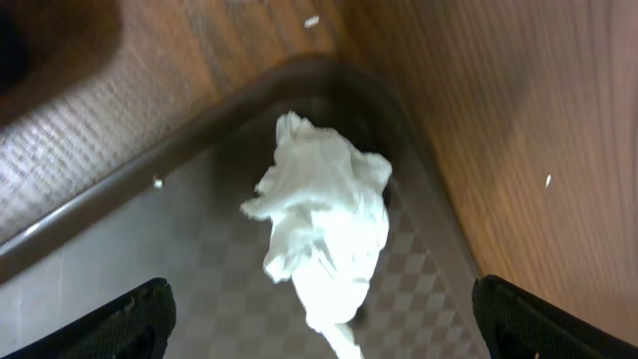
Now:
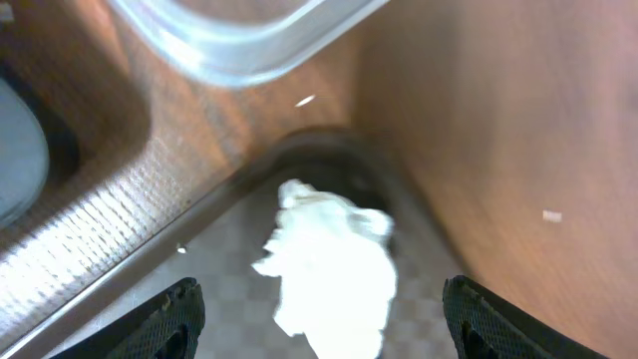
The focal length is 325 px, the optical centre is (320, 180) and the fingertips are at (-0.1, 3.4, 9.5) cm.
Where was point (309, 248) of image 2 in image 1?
[307, 192]
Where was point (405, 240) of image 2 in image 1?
[401, 191]
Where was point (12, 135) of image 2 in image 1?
out of view
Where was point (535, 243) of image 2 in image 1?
[531, 208]
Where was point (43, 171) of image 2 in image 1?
out of view
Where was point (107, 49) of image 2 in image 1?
out of view
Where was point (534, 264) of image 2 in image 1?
[525, 227]
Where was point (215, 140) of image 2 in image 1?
[202, 57]
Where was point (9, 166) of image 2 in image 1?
out of view
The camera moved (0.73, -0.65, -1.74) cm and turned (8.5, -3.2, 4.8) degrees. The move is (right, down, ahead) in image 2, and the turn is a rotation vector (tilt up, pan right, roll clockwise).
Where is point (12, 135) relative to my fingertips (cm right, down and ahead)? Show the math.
In image 1: out of view, so can't triangulate
Estimated depth: about 9.2 cm
Right of the camera = (x - centre x) * depth / focal length = (12 - 320) * 9.2 / 325 = -8.7 cm
Down from the camera = (y - centre y) * depth / focal length = (135 - 180) * 9.2 / 325 = -1.3 cm
Offset = (right, down, depth) - fingertips = (-8.7, -1.3, 9.2) - (-0.1, 3.4, 9.5) = (-8.6, -4.7, -0.3) cm
Would closing now pinch that exact spot? no
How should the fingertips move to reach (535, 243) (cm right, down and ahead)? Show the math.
In image 1: (531, 208)
Lens distortion: small
Without the rotation = (531, 208) rotated by (-8.5, 3.2, -4.8) degrees = (566, 240)
Shift in x = 566 - 535 = 31 px
Pixels from centre = 566 - 320 = 246 px
Depth = (focal length * move right - pixels from centre * move ahead) / shift = (325 * 0.73 - 246 * (-1.74)) / 31 = (237.25 - (-428.04)) / 31 = 665.29 / 31 = 21.5 cm
Right of the camera: about 14.4 cm
Down from the camera: about 4.3 cm
Offset = (right, down, depth) - fingertips = (14.4, 4.3, 21.5) - (-0.1, 3.4, 9.5) = (14.5, 0.9, 12.0) cm
Would closing now pinch that exact spot? no
